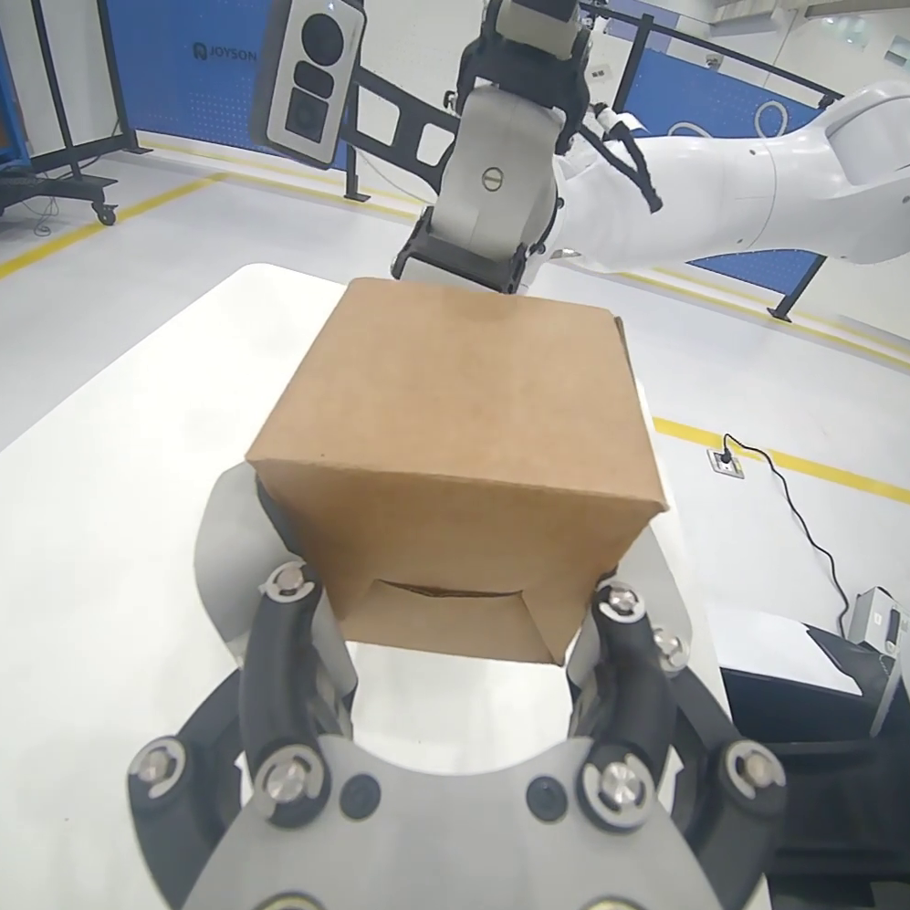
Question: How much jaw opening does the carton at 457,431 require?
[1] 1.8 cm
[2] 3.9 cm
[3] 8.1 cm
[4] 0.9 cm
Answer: 3

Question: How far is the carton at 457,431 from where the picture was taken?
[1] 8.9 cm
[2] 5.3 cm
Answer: 1

